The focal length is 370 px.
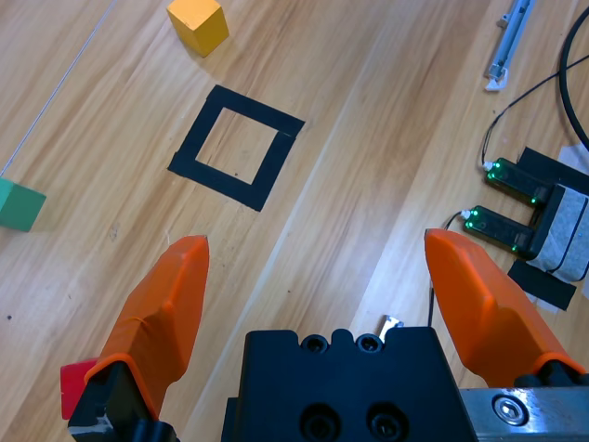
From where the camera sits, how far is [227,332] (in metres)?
0.323

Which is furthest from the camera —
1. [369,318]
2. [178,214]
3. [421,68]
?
[421,68]

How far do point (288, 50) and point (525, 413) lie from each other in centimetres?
38.5

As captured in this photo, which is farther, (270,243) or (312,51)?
(312,51)

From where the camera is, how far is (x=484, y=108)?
35.9 cm

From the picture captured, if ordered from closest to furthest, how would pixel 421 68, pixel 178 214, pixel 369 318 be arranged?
pixel 369 318 < pixel 178 214 < pixel 421 68

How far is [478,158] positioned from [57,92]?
43.4 centimetres

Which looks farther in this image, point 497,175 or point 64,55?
point 64,55

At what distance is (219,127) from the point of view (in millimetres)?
366

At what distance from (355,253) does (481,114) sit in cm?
18.7

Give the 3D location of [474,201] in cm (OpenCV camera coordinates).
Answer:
(16.8, -1.9, 33.9)

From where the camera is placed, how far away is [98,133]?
0.370 metres

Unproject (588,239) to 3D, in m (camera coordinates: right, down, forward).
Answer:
(0.251, 0.015, 0.309)

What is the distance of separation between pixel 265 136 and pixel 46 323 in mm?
269

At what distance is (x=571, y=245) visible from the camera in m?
0.308

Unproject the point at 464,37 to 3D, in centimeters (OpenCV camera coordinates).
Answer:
(17.6, -19.1, 37.7)

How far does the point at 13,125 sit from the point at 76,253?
0.158m

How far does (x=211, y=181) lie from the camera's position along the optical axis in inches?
13.96

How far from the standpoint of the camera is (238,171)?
1.167 feet

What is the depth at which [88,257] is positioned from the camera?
1.126ft

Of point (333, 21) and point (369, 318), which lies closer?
point (369, 318)

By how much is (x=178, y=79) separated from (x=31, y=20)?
18.7 centimetres

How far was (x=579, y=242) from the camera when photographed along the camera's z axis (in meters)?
0.308
